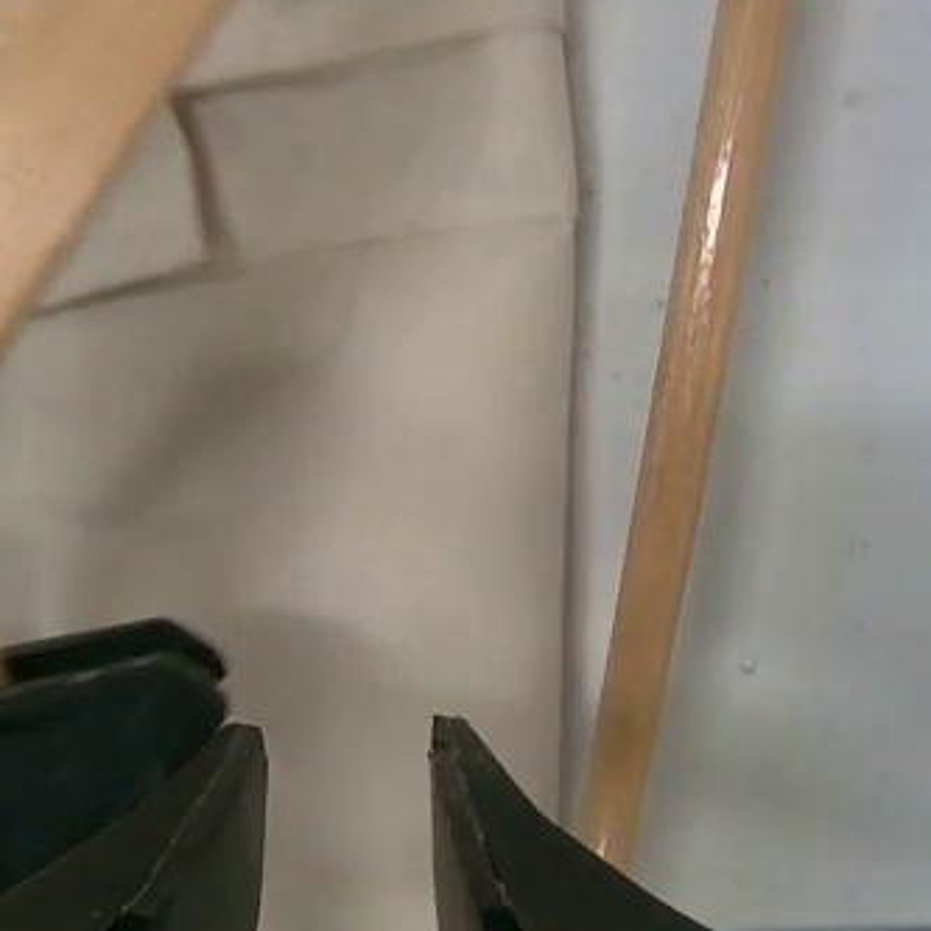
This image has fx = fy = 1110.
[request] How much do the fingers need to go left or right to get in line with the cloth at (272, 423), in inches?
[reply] left: 0.7 in
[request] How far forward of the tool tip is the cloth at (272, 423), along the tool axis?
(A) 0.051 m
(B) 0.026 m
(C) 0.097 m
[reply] (C)
